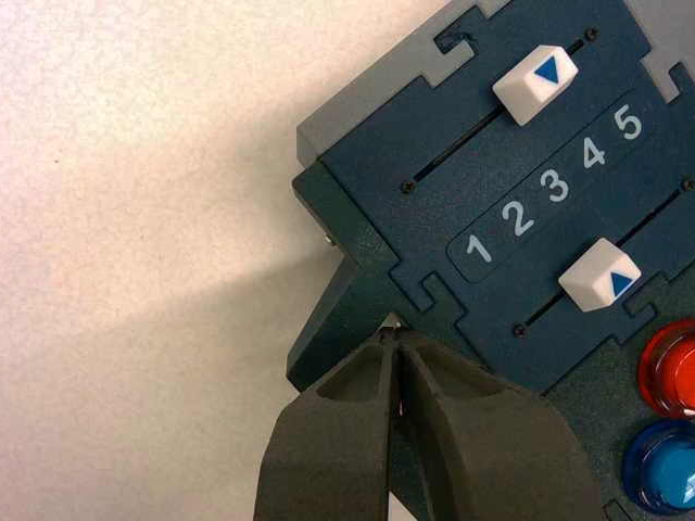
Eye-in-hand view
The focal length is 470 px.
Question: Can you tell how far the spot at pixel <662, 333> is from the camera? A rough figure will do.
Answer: 0.15 meters.

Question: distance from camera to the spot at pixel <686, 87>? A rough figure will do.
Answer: 0.14 meters.

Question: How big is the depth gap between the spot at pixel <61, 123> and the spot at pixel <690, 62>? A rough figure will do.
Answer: 0.06 meters.

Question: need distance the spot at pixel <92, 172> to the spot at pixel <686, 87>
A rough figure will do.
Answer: 0.22 meters.

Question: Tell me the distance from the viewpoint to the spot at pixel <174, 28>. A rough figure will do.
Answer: 0.20 meters.

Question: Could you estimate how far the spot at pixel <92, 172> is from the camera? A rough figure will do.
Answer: 0.21 meters.

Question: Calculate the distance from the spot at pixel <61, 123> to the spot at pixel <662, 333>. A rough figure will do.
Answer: 0.24 meters.

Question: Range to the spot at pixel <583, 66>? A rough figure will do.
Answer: 0.13 meters.

